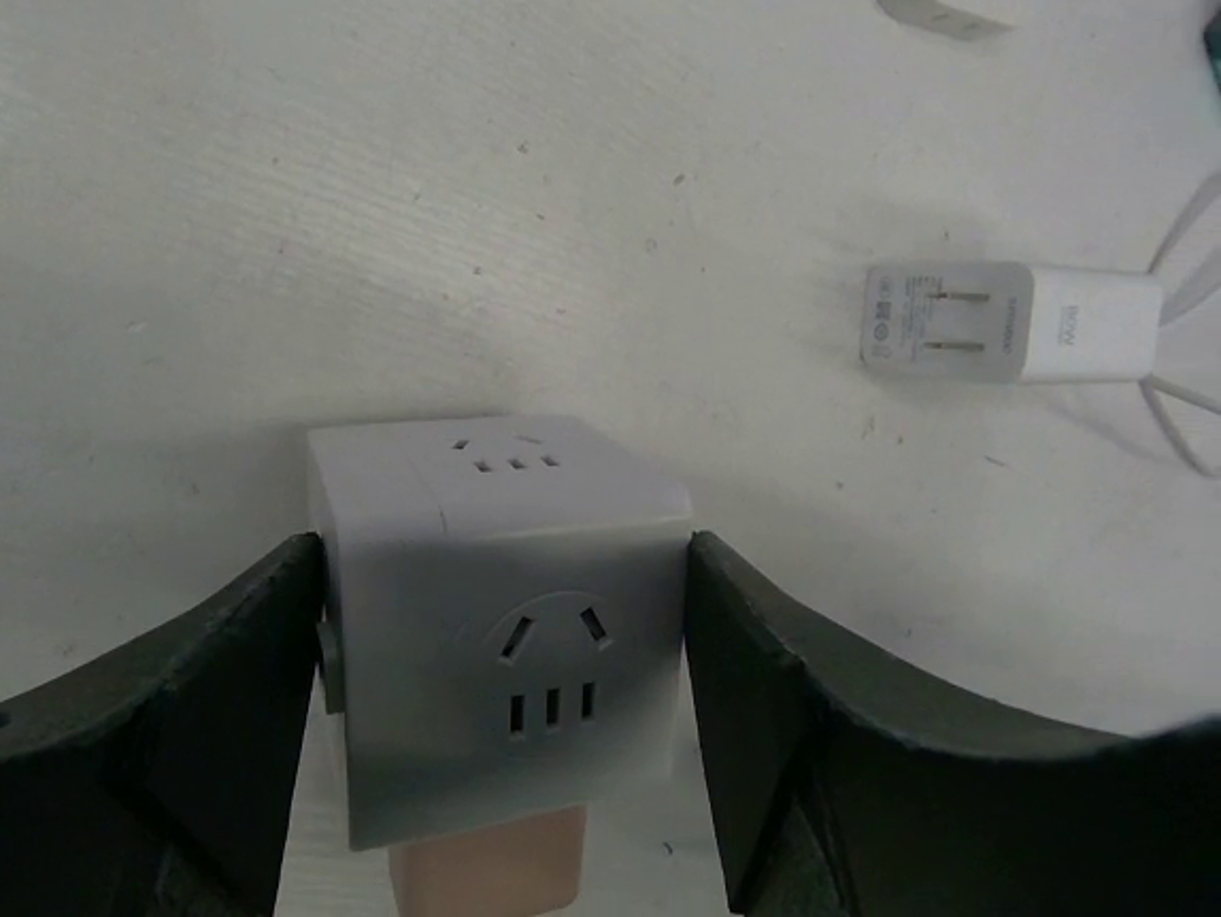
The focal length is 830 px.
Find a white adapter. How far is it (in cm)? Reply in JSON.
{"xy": [500, 635], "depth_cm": 12.8}
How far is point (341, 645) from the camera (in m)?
0.12
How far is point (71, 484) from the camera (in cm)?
16.4
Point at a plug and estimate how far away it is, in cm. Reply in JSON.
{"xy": [945, 320], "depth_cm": 22.4}
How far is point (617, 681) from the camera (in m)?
0.14
